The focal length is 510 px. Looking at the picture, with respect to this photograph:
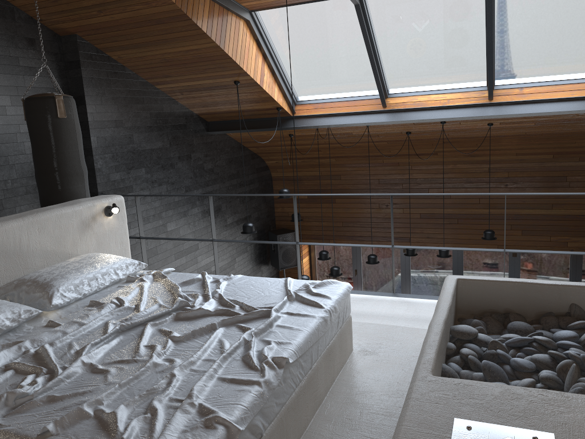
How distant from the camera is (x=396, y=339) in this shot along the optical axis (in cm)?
319

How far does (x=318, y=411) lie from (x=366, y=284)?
25.5ft

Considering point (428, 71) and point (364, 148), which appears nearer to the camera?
point (428, 71)

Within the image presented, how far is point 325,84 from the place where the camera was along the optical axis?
6.86 metres

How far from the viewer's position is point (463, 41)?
578 centimetres

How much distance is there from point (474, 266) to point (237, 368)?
8.04 metres

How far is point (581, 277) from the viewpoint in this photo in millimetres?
8626

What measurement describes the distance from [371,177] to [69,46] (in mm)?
5471

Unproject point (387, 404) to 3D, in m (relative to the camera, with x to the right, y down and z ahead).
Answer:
(0.46, 0.91, 2.48)

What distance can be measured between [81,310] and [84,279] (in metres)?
0.29

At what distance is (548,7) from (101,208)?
4774mm

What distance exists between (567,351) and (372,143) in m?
5.96

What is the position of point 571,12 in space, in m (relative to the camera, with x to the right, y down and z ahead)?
(2.86, -2.11, 5.20)

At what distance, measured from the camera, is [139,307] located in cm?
279

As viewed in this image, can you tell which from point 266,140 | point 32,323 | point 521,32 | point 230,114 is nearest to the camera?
point 32,323

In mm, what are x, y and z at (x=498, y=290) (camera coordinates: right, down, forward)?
(1242, 435, 3055)

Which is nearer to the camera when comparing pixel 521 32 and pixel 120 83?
pixel 521 32

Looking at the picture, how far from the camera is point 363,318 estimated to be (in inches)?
161

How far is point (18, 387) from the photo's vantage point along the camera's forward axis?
198 centimetres

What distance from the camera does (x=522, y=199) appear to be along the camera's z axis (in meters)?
8.30

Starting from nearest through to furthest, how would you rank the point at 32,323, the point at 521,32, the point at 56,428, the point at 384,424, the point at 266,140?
the point at 56,428
the point at 384,424
the point at 32,323
the point at 521,32
the point at 266,140

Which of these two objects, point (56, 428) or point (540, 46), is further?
point (540, 46)

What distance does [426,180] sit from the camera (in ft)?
28.9
